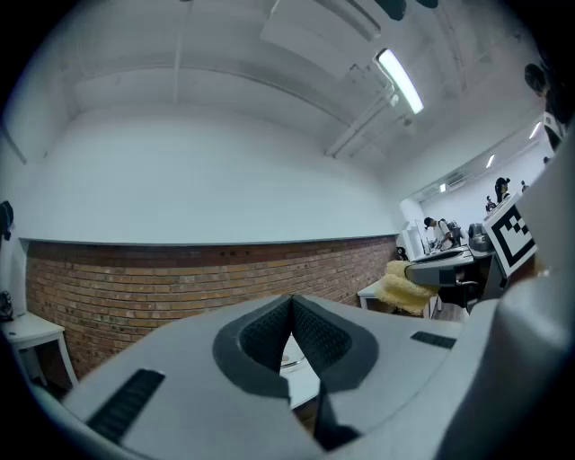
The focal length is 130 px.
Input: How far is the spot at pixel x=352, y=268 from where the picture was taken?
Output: 156.5 centimetres
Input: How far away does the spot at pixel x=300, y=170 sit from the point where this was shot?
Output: 147.9 centimetres
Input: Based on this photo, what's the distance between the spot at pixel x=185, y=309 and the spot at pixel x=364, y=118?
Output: 275.7 centimetres
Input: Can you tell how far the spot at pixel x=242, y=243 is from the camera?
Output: 93.0 centimetres
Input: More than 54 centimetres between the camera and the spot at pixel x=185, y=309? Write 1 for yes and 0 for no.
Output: 1
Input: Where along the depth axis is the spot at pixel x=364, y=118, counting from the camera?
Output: 140.6 centimetres
